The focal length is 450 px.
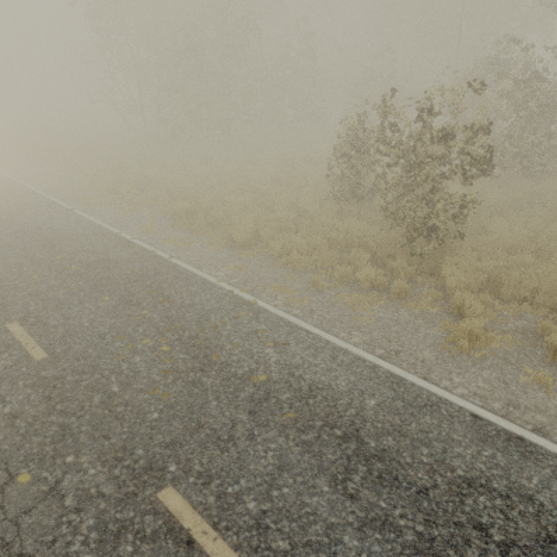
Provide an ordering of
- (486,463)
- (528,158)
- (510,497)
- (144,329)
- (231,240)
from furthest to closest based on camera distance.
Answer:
(528,158) > (231,240) > (144,329) > (486,463) > (510,497)

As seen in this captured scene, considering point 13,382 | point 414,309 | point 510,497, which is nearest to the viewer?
point 510,497

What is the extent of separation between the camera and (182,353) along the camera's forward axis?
698 cm

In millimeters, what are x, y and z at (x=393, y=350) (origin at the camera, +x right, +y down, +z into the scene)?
(1942, 1221, 7263)

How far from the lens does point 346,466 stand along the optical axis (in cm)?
475

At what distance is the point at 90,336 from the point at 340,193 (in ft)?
30.5

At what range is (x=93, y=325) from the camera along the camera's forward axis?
786 cm

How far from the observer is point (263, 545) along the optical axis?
393 centimetres

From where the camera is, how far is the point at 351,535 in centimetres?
397

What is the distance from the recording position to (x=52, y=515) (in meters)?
4.38

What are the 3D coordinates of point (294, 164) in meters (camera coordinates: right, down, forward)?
(0.76, -4.72, 19.66)

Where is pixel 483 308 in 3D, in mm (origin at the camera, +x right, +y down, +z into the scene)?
(3714, 558, 7810)

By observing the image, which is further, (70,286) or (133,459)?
(70,286)

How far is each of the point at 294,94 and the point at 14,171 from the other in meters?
17.0

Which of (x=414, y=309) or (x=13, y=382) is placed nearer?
(x=13, y=382)

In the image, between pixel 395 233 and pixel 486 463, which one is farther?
pixel 395 233

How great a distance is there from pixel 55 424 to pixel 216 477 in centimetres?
229

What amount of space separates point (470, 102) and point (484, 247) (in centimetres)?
1185

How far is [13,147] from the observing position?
85.8 ft

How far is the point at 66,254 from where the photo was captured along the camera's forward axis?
36.4ft

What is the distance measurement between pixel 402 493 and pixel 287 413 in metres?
1.75

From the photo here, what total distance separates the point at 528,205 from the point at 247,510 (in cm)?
1422

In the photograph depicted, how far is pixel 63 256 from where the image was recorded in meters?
10.9
